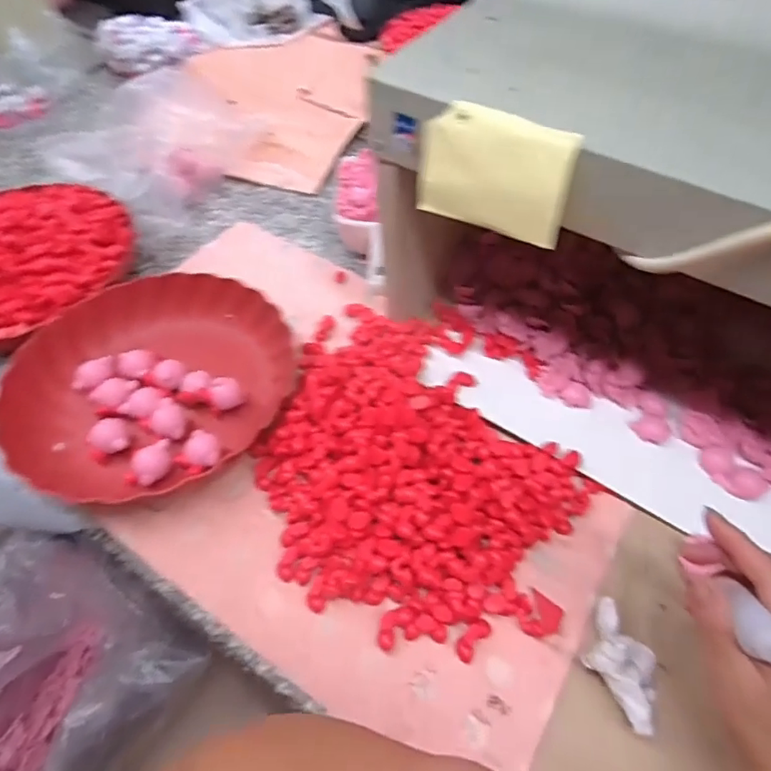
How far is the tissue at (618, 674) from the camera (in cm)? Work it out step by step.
Endpoints: (600, 597), (650, 736)
Real size ≈ 10.3 cm
Size in the image = √((650 - 600)² + (736 - 597)²) = 148 px
Focal length ≈ 530 px
Depth = focal length × real size / size in the image = 530 × 10.3 / 148 = 36.9 cm
